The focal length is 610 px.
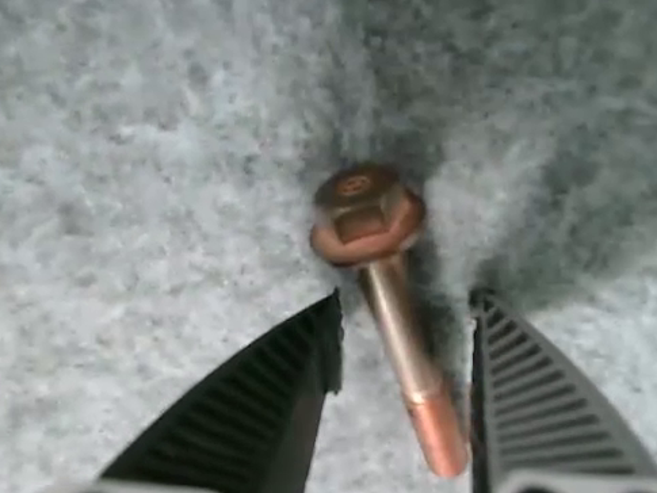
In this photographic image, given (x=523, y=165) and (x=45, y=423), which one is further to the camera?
(x=45, y=423)

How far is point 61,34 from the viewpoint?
128mm

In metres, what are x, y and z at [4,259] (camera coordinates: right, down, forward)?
(-0.080, 0.003, 0.156)

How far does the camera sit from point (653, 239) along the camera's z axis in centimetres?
13.2

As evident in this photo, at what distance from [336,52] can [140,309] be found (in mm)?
81

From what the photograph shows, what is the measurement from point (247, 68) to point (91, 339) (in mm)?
84

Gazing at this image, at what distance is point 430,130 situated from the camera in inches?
5.08

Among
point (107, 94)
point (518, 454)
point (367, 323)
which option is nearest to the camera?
point (518, 454)

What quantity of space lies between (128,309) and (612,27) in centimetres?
12.7

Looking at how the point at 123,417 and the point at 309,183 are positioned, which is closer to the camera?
the point at 309,183

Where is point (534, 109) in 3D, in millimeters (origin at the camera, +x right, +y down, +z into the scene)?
(42, -28, 124)

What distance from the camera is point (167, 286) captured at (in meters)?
0.153

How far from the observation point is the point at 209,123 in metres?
0.132

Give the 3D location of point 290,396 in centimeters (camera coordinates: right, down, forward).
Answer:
(-0.6, 2.5, 10.6)

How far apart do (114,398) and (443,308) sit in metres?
0.093

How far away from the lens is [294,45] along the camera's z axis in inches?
4.85

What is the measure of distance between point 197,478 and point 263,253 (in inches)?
2.58

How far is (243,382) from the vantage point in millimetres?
107

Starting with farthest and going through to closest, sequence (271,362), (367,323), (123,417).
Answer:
(123,417) → (367,323) → (271,362)

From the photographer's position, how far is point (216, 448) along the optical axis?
9.3 cm

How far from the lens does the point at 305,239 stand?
0.143m

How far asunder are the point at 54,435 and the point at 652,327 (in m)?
0.163

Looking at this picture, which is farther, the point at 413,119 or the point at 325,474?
the point at 325,474
